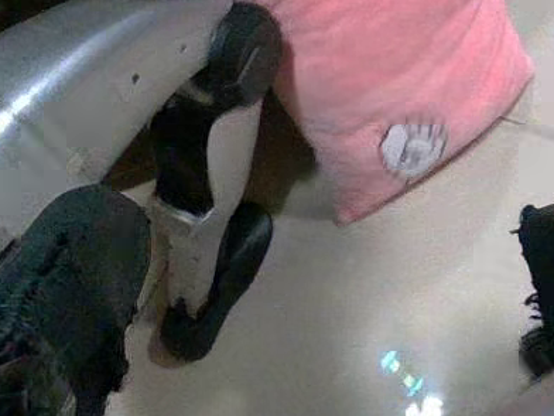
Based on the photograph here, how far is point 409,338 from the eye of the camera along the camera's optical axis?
2.002 ft

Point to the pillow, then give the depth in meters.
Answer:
(386, 27), 0.480 meters

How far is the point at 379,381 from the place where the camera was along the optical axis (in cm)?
60.8

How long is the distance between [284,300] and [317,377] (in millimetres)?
89

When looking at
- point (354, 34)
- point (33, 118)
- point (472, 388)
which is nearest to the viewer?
point (33, 118)

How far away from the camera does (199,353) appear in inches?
26.57

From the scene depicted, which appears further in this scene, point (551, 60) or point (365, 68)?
point (551, 60)

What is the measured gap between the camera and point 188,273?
2.068ft

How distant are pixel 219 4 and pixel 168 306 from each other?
38.5 centimetres

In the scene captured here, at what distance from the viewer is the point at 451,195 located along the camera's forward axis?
634 mm

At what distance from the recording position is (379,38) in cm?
48.4

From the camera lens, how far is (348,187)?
62.5cm

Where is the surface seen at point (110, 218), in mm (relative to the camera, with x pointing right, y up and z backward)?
(-26, -2, -91)

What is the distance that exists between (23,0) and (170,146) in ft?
0.513

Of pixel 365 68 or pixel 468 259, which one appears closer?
pixel 365 68

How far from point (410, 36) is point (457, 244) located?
0.237 meters

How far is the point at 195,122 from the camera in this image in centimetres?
46.9

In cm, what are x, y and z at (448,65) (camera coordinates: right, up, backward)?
(16.5, 13.6, -54.1)
